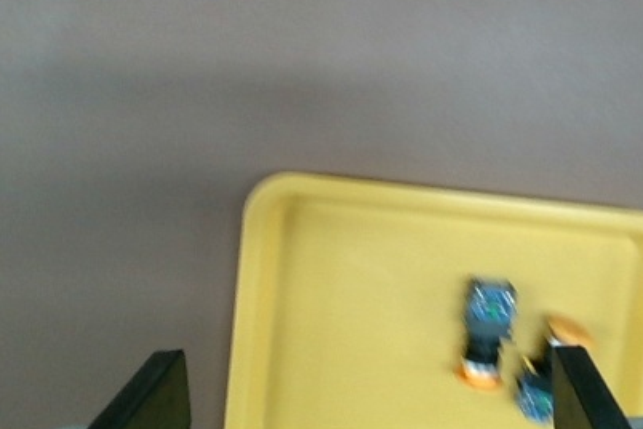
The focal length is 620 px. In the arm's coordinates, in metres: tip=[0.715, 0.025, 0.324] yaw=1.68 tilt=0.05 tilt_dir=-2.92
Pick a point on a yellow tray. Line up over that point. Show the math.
Yellow tray: at (352, 416)
Going straight down, the gripper lands at: (396, 185)
Offset right in the picture ~ -0.038 m
Offset up in the picture ~ -0.194 m
Picture right, in the arm's axes = (cos(yaw), sin(yaw)) = (cos(1.68), sin(1.68)) = (-0.109, 0.994)
Picture up, in the arm's axes = (-sin(yaw), cos(yaw)) = (-0.994, -0.109)
Move = offset right * picture right + offset up * picture up = -0.038 * (-0.109, 0.994) + (-0.194) * (-0.994, -0.109) = (0.197, -0.017) m
Goal = tip + move = (0.715, 0.025) + (0.197, -0.017) = (0.912, 0.008) m
Distance to move = sqrt(0.197**2 + (-0.017)**2) = 0.198 m
Lined up before moving (within 0.02 m)? 0.198 >= 0.02, so no
